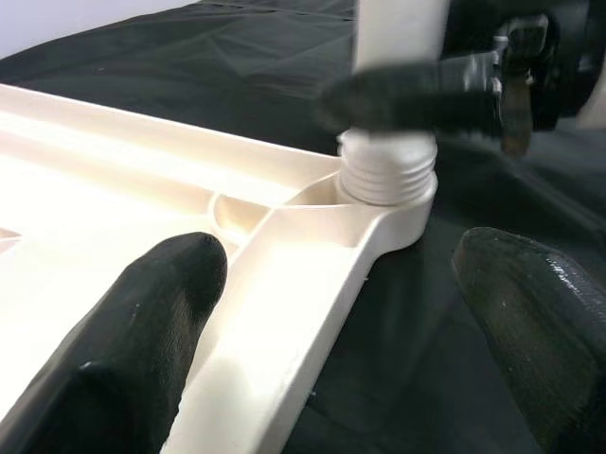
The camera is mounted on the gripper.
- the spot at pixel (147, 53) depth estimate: 0.42 m
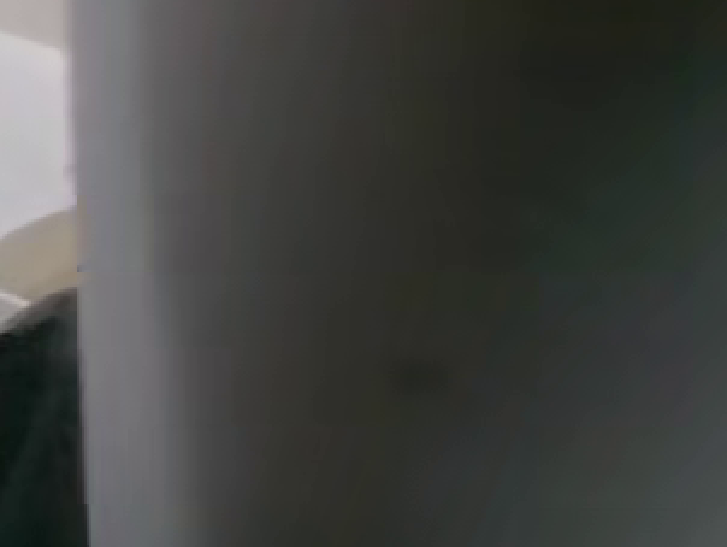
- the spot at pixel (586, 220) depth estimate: 0.05 m
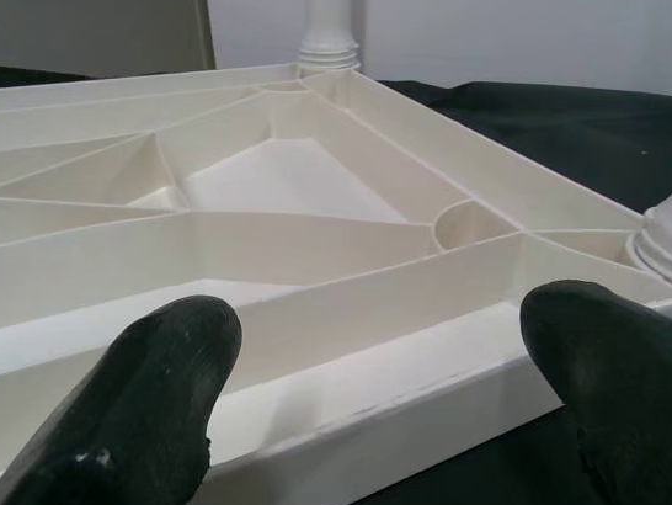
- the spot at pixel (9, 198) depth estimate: 0.22 m
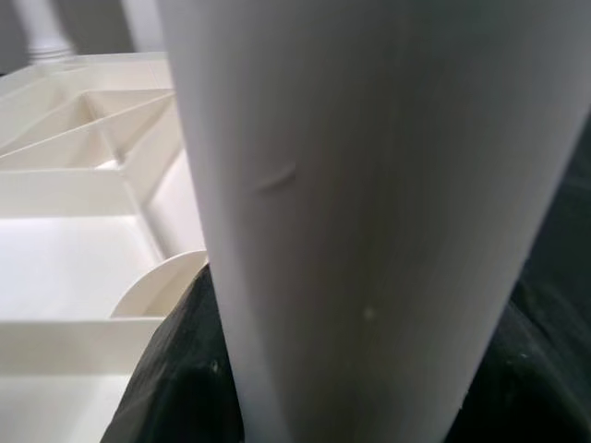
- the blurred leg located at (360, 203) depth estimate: 0.05 m
